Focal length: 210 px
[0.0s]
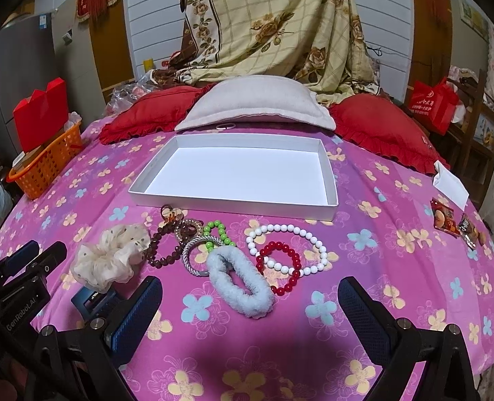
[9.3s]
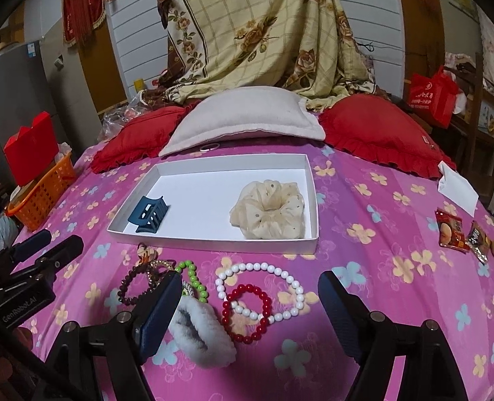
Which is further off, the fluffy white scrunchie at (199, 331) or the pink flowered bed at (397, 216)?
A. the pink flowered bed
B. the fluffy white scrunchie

A

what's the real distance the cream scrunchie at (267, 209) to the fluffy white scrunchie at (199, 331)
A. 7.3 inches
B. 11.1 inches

A

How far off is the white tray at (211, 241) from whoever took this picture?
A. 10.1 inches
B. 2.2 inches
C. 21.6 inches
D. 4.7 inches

A

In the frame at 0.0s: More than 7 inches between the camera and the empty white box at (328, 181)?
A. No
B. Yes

B

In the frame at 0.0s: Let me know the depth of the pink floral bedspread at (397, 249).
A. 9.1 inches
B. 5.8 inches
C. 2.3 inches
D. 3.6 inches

A

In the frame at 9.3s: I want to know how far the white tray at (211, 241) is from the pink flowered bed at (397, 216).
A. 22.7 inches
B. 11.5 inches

B

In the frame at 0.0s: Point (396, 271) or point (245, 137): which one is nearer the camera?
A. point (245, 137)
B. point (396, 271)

B

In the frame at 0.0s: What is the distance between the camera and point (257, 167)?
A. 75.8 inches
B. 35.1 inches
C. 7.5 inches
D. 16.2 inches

D

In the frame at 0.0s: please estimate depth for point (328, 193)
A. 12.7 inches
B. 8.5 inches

A

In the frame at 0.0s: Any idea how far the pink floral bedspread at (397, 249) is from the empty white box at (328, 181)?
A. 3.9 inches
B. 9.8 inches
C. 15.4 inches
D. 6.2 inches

D

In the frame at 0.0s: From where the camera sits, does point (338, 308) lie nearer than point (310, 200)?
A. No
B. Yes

B

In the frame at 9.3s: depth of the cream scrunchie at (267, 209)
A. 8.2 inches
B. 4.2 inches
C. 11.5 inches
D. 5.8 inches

C

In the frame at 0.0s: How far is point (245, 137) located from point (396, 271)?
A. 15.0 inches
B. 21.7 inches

A

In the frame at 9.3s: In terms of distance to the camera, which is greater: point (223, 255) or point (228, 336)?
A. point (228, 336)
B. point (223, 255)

B

